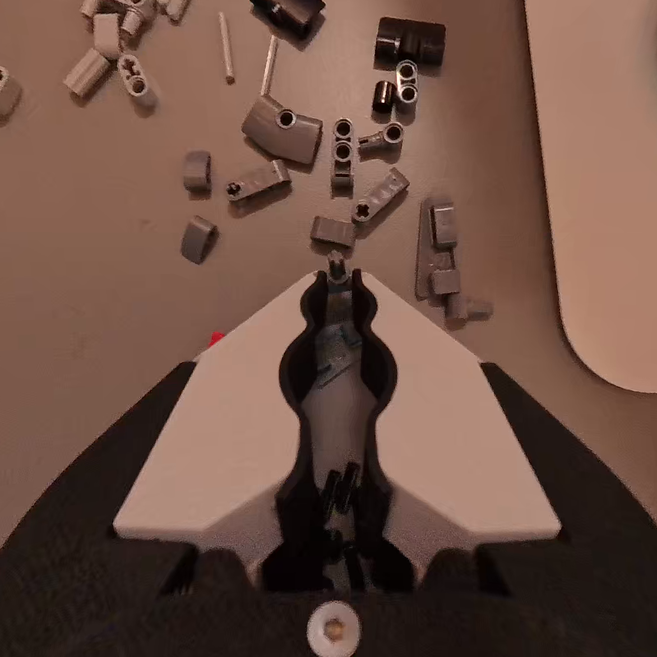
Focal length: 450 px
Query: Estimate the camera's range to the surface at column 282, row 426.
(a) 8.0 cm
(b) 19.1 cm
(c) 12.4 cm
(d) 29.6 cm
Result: (a) 8.0 cm
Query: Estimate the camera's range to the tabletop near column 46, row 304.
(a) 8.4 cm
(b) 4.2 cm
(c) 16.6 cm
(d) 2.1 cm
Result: (c) 16.6 cm
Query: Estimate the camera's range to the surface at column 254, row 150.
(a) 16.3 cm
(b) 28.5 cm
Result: (a) 16.3 cm
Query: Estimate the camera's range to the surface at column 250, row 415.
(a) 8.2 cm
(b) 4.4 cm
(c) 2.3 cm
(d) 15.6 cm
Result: (a) 8.2 cm
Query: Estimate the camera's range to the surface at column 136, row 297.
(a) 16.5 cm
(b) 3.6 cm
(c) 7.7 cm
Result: (a) 16.5 cm
